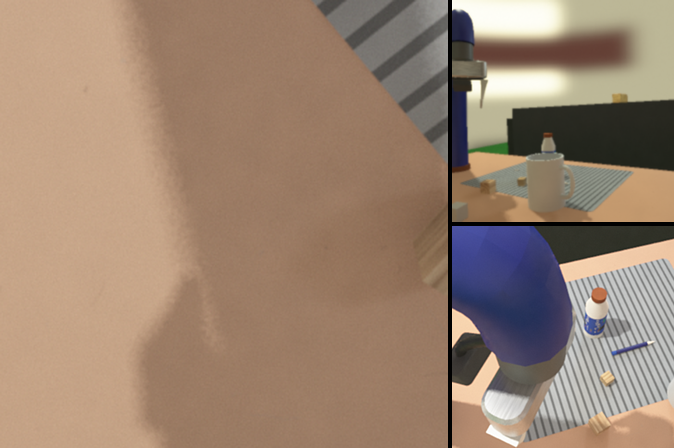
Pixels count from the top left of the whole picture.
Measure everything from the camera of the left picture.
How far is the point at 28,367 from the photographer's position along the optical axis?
389 millimetres

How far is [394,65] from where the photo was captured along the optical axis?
0.315m

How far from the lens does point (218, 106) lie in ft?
1.072

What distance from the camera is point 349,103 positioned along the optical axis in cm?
32.3

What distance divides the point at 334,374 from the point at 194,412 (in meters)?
0.065

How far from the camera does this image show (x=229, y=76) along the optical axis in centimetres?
32.1

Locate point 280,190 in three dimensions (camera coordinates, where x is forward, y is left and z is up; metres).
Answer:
(0.341, -0.022, 0.013)

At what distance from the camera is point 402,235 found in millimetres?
347

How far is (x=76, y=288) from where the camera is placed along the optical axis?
0.368 meters

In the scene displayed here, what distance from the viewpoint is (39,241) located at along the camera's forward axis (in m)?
0.358

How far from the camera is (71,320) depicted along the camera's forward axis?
0.376m

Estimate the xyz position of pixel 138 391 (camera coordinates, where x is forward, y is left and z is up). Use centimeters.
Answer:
(39.1, 3.8, -7.4)

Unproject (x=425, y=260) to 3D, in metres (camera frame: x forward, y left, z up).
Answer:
(0.328, -0.075, -0.014)
